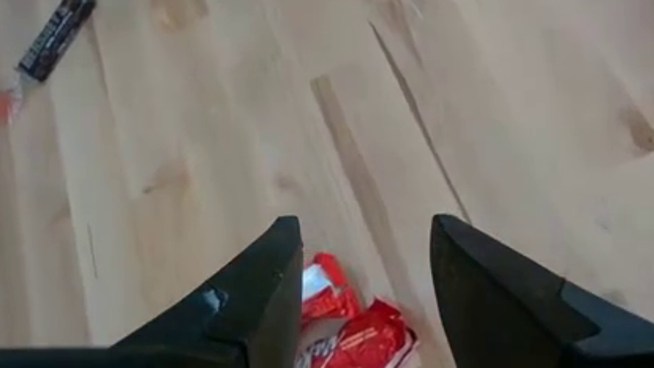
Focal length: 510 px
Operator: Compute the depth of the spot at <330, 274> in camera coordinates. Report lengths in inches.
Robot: 9.1 inches.
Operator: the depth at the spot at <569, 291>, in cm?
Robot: 7.3 centimetres.
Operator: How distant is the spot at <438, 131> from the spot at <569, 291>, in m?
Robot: 0.181 metres.
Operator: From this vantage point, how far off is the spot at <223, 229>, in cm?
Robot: 28.2 centimetres.
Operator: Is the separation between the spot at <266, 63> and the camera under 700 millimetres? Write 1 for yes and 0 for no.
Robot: 1
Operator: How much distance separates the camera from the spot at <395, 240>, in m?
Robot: 0.245 metres.
